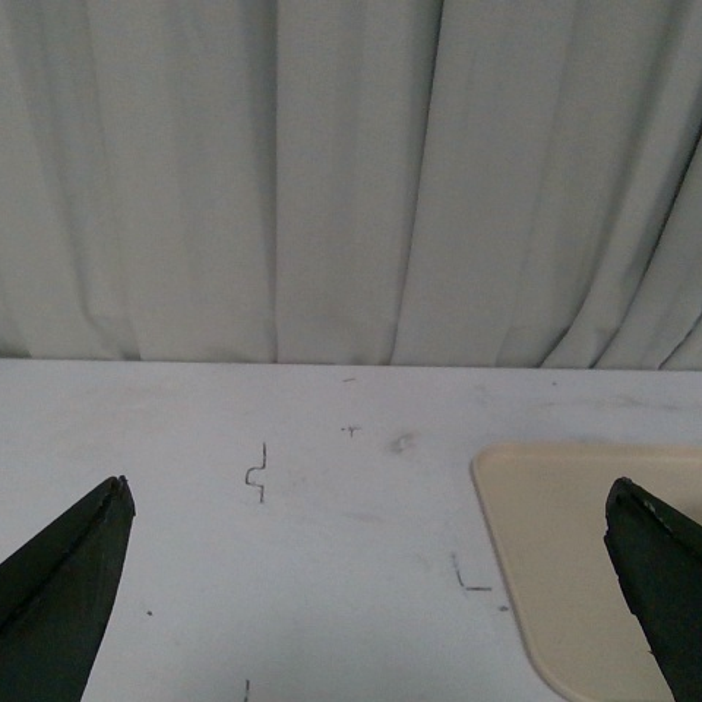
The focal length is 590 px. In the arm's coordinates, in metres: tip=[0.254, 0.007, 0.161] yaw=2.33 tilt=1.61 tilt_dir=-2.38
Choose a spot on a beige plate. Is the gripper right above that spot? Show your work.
Beige plate: pixel (543, 490)
Going straight down, the gripper lands: below the image
Gap right in the image ≈ 0.188 m
Gap up in the image ≈ 0.277 m
Image right, in the arm's axes = (cos(yaw), sin(yaw)) = (cos(2.33), sin(2.33)) = (-0.688, 0.725)
Image up, in the arm's axes = (-sin(yaw), cos(yaw)) = (-0.725, -0.688)
Move = gap right * image right + gap up * image up = 0.188 * (-0.688, 0.725) + 0.277 * (-0.725, -0.688) = (-0.330, -0.054) m
Goal = tip + move = (0.254, 0.007) + (-0.330, -0.054) = (-0.076, -0.047) m
Distance to move = sqrt((-0.330)^2 + (-0.054)^2) = 0.334 m
Lined up (within 0.02 m)? 0.334 >= 0.02, so no
